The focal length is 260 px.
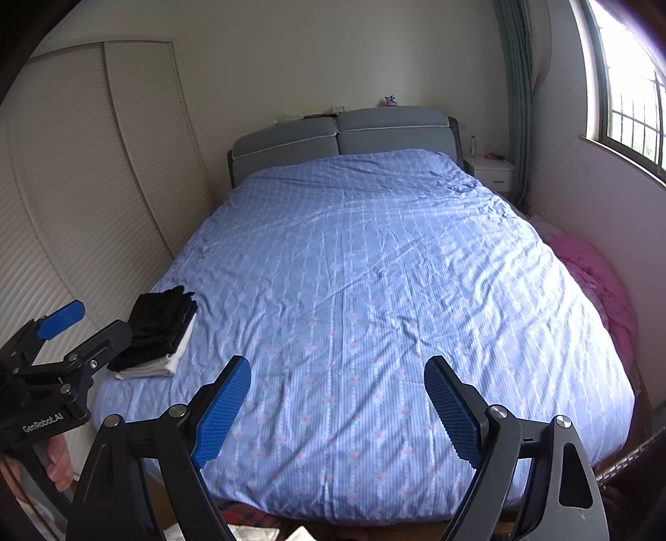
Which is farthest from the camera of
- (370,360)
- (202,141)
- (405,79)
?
(202,141)

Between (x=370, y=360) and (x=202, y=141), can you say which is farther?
(x=202, y=141)

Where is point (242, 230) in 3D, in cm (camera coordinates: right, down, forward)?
(-46.6, -27.2, 119.8)

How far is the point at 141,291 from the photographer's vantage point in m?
1.417

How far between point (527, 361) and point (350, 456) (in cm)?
44.6

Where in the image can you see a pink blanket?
[595,275]

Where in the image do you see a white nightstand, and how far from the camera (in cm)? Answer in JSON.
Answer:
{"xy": [491, 171], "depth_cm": 168.1}

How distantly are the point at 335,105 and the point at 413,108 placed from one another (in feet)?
2.129

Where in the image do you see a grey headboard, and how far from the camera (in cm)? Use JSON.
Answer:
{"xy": [341, 137], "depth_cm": 171.8}

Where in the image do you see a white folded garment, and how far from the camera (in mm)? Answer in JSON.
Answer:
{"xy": [160, 366], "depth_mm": 579}

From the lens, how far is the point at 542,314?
530 mm

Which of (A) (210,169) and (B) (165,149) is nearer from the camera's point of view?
(B) (165,149)

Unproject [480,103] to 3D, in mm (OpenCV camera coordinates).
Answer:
(1251, -1576, 1537)

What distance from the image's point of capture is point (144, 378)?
60.1 cm

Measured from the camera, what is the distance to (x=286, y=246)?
3.204 ft

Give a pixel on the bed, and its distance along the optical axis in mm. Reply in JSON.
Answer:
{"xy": [375, 271], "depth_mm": 786}

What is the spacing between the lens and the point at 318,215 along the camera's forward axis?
1.130 metres

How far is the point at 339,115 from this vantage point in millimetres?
1715

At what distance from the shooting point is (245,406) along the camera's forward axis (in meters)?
0.527

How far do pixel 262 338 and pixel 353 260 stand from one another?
1.262ft

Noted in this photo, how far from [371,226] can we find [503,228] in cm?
55.2

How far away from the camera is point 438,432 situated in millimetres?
417
